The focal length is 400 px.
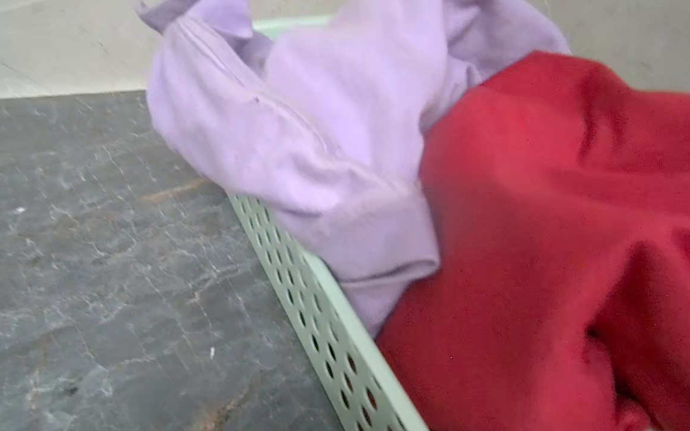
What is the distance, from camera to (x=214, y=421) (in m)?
0.182

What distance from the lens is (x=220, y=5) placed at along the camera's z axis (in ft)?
0.699

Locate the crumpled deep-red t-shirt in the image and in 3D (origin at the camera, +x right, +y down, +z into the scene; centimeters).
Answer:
[635, 258], at (5.8, 0.8, 8.5)

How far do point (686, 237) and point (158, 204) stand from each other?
0.283 metres

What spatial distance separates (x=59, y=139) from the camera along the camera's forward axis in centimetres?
32.3

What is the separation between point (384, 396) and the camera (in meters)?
0.132

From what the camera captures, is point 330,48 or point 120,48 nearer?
point 330,48

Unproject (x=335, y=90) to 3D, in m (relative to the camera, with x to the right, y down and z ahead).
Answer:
(-0.005, -0.045, 0.161)

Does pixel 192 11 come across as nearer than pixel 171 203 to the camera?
Yes

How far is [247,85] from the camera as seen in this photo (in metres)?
0.158

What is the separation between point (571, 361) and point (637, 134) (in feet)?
0.293

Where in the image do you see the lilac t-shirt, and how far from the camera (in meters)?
(324, 122), 0.156 meters

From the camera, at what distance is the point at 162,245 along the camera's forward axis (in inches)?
10.07

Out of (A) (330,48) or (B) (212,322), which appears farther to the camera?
(B) (212,322)

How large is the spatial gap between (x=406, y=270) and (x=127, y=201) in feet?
0.774

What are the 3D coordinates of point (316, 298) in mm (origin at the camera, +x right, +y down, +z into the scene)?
(-13, 35, 176)

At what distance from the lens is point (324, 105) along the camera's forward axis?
0.160 meters

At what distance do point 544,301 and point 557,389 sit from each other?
0.019 meters

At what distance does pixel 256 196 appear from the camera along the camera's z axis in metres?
0.153

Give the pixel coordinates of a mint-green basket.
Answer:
(342,351)
